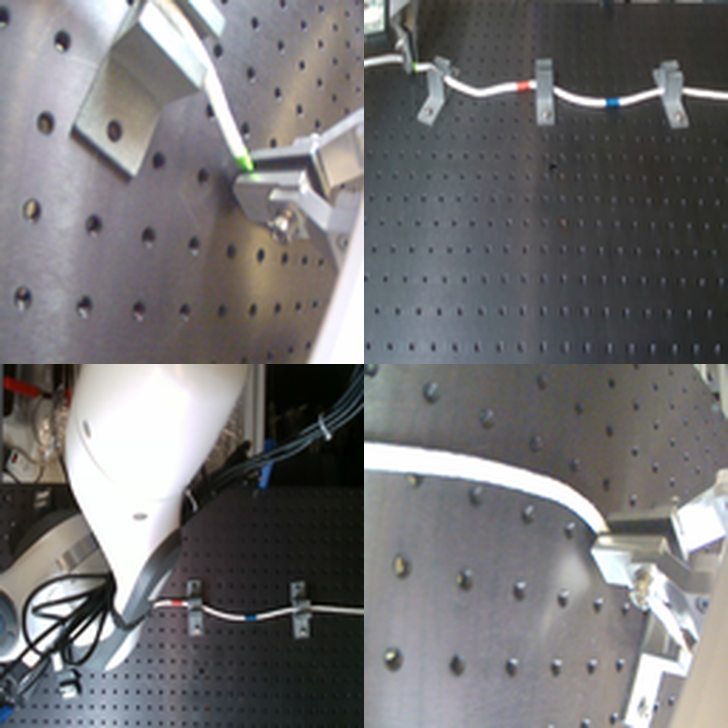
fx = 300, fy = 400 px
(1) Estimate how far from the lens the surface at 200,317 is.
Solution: Close to 0.143 m.
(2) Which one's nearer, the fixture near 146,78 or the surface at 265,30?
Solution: The fixture near 146,78 is closer to the camera.
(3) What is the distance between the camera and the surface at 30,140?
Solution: Depth: 0.097 m.
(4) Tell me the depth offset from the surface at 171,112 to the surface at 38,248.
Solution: I'd say -0.031 m.
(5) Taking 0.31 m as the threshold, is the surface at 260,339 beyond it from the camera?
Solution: no
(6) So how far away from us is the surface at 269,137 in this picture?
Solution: I'd estimate 0.169 m.
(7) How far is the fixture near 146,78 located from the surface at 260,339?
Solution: That's roughly 0.133 m.
